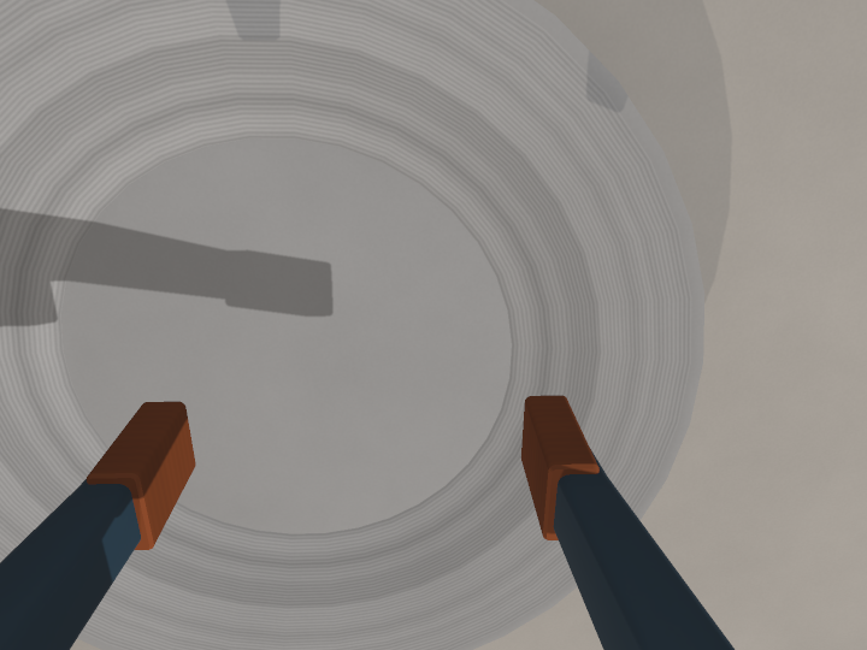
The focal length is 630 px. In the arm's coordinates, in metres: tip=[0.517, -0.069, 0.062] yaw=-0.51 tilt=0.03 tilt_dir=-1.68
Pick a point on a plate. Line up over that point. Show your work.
Plate: pixel (331, 303)
Spot straight below the gripper: (370, 312)
Gap right in the picture ≈ -0.010 m
Gap up in the picture ≈ 0.002 m
Picture right, in the arm's axes = (cos(yaw), sin(yaw)) = (cos(-0.51), sin(-0.51)) = (0.873, -0.488)
Picture up, in the arm's axes = (-sin(yaw), cos(yaw)) = (0.488, 0.873)
Move = gap right * picture right + gap up * picture up = -0.010 * (0.873, -0.488) + 0.002 * (0.488, 0.873) = (-0.008, 0.007) m
New position = tip + move = (0.517, -0.069) + (-0.008, 0.007) = (0.509, -0.062) m
Distance to move = sqrt((-0.008)^2 + 0.007^2) = 0.011 m
Already lined up (within 0.02 m)? 0.011 < 0.02, so yes
